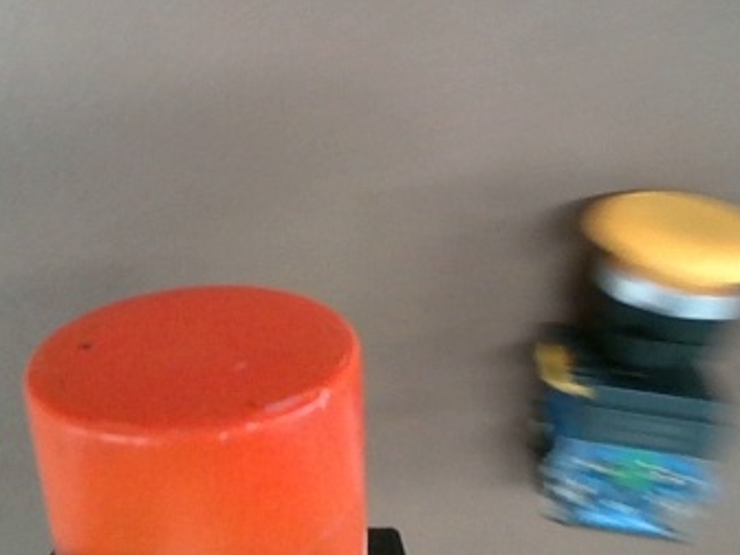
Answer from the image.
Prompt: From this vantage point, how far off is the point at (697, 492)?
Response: 20.6 centimetres.

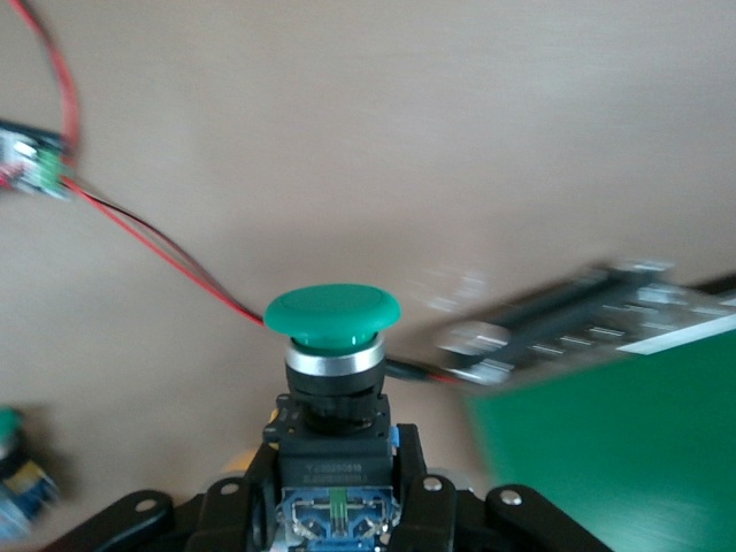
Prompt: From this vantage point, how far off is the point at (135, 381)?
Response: 28.8 centimetres.

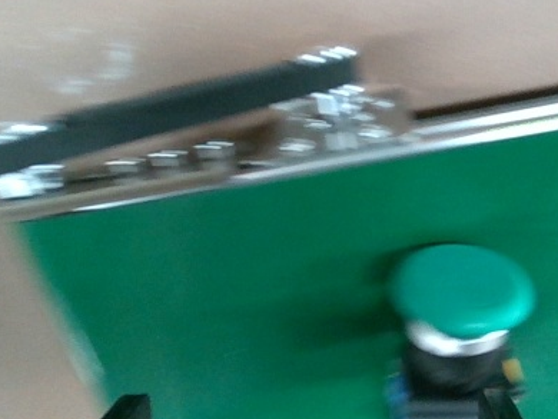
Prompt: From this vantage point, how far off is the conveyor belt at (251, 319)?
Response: 19.0 centimetres.

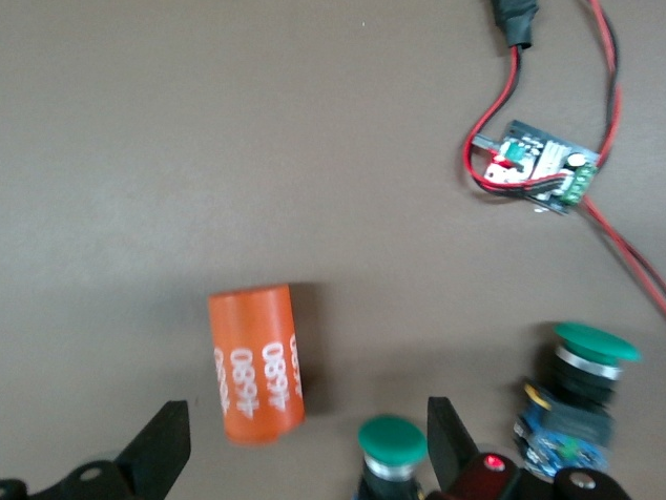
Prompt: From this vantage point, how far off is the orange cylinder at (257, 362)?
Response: 21.2 centimetres.

